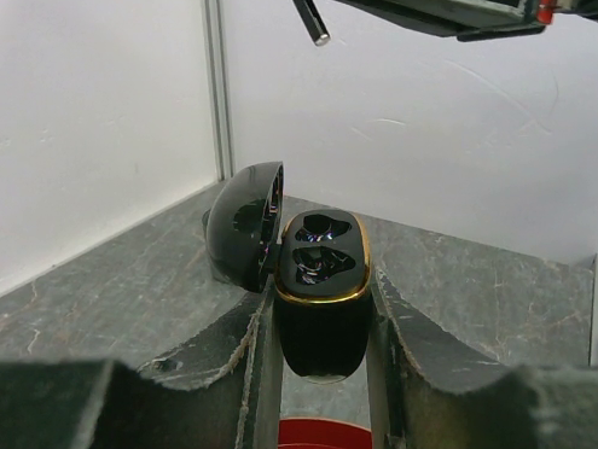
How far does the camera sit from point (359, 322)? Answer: 4.6 inches
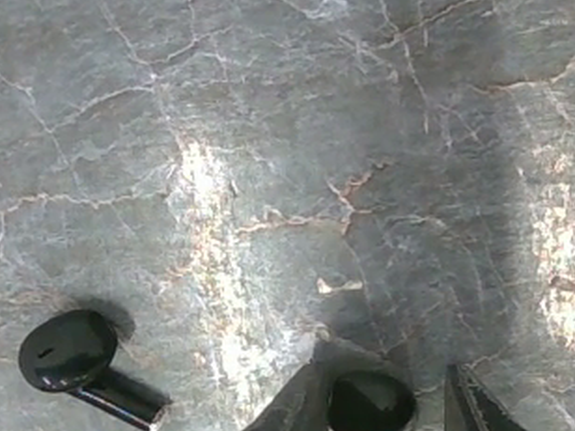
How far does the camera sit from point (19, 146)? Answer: 5.9 inches
